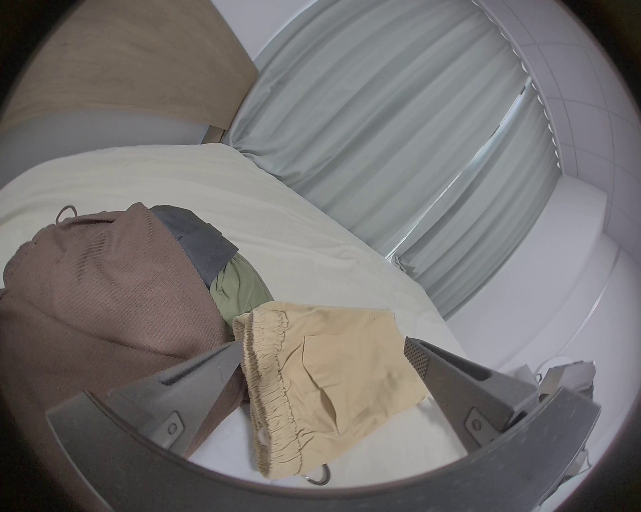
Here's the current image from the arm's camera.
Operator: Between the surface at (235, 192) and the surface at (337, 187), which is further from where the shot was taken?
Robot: surface at (337, 187)
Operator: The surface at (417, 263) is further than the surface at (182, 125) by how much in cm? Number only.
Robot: 93.1
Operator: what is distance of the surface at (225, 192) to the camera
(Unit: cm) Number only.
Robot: 42.8
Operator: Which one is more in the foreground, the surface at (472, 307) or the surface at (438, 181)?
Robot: surface at (438, 181)
